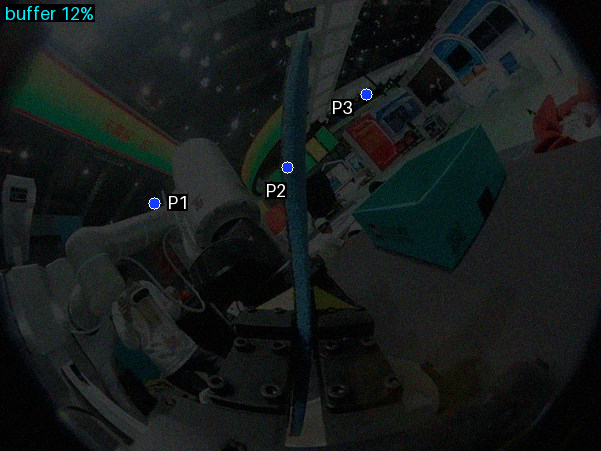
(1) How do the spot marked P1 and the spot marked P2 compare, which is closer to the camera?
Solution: spot marked P2
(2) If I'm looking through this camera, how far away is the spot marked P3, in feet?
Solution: 25.5
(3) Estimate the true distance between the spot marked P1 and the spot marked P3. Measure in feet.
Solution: 33.7
